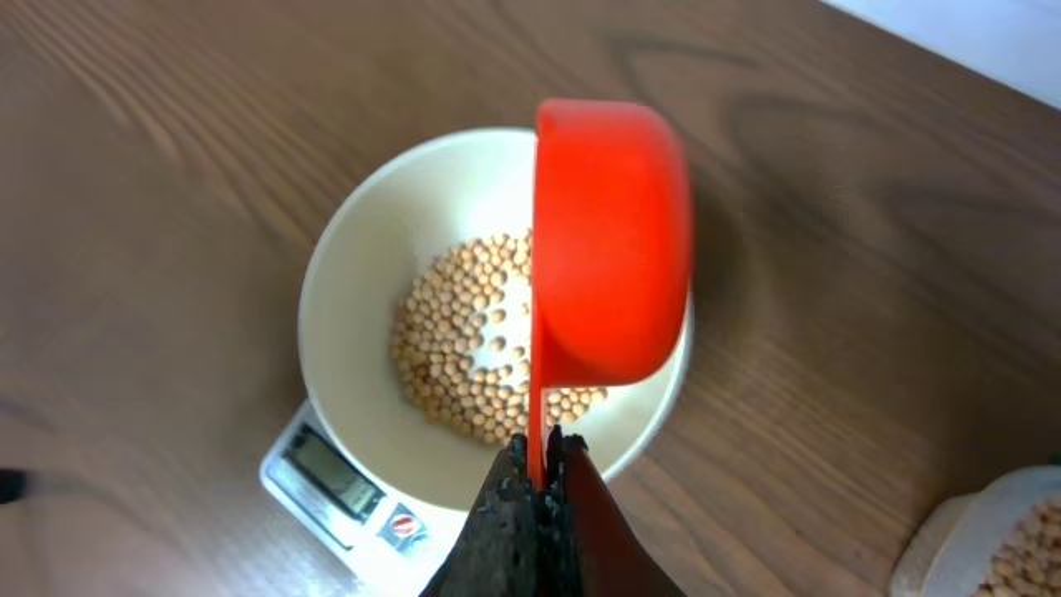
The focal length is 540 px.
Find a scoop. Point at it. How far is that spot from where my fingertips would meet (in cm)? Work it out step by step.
Where the fingertips would meet: pixel (524, 493), depth ~ 9.5 cm
Scoop: pixel (614, 213), depth ~ 9.0 cm
Ahead = object depth - fingertip depth = 9.0 - 9.5 = -0.5 cm
Right of the fingertips ~ 1.5 cm
Down from the fingertips ~ -4.9 cm
Total distance = sqrt(ahead**2 + right**2 + down**2) = sqrt((-0.5)**2 + 1.5**2 + (-4.9)**2) = 5.1 cm
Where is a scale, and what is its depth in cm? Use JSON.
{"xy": [377, 529], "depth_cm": 29.6}
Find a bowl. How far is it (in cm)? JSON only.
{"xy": [443, 198], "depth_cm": 27.8}
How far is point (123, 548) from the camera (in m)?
0.327
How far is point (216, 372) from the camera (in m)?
0.348
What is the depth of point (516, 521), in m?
0.073
